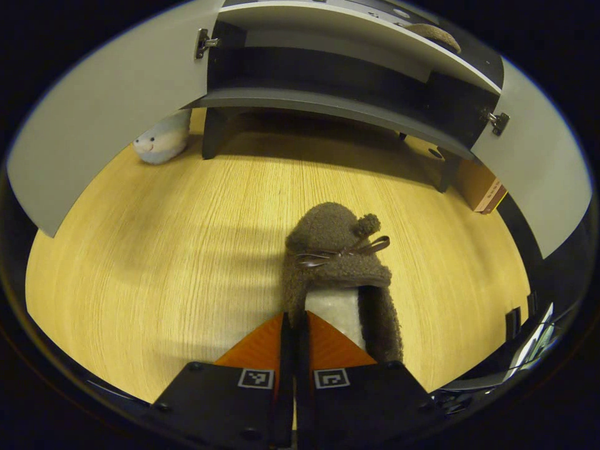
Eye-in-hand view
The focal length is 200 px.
the surface at column 141, row 163 camera depth ... 10.3 in.
the surface at column 125, row 210 camera distance ... 7.9 in.
closer: the surface at column 299, row 127 or the surface at column 264, row 221 ... The surface at column 264, row 221.
